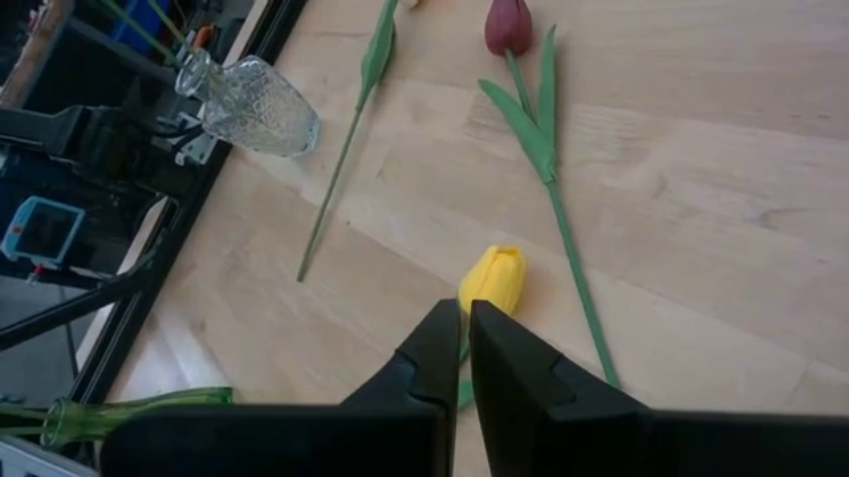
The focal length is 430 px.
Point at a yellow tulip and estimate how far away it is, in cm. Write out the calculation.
Pixel: (494, 280)
Opposite edges: (462, 280), (523, 280)
Apparent span = 523 − 462 = 61 px
Real span ≈ 3.4 cm
Depth = focal length × real span / apparent span = 430 × 3.4 / 61 = 24.0 cm
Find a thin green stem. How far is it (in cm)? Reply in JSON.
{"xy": [511, 57], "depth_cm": 30.4}
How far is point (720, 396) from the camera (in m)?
0.185
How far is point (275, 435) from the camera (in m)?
0.034
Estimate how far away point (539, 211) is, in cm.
26.7
